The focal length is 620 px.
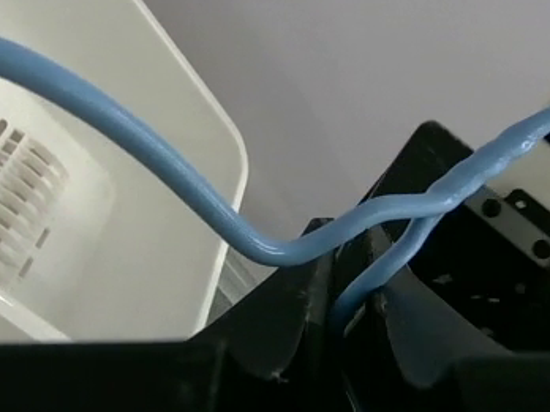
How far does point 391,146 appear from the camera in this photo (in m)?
0.66

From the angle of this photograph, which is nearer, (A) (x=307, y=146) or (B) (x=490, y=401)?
(B) (x=490, y=401)

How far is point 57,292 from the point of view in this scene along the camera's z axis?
22.36 inches

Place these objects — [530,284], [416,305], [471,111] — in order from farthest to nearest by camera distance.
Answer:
[471,111], [530,284], [416,305]

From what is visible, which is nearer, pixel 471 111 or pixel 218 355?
pixel 218 355

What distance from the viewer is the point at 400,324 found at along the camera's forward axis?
85mm

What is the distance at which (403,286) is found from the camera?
10.0 cm

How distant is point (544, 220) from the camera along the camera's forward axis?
188mm

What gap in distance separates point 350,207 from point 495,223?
54.7cm

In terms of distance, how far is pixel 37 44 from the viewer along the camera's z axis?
1.812 ft

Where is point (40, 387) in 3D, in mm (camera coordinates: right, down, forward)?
(-13, 10, 36)

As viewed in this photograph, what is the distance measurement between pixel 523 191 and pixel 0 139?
47.7 cm

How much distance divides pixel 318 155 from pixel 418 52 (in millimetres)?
170

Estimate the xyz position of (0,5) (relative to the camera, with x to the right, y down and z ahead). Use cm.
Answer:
(-22.7, -16.8, 52.7)

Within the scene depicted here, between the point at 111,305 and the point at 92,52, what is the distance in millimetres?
221

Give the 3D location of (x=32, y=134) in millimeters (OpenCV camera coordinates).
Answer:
(-217, -65, 577)

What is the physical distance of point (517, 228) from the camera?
0.606 feet

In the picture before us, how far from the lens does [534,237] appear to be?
7.25 inches

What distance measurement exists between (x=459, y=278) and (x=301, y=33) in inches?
17.01

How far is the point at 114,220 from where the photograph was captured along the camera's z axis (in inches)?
24.83

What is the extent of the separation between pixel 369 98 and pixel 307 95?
63 millimetres

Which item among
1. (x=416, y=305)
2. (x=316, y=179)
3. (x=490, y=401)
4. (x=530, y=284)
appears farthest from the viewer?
(x=316, y=179)

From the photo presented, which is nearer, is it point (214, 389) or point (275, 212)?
point (214, 389)
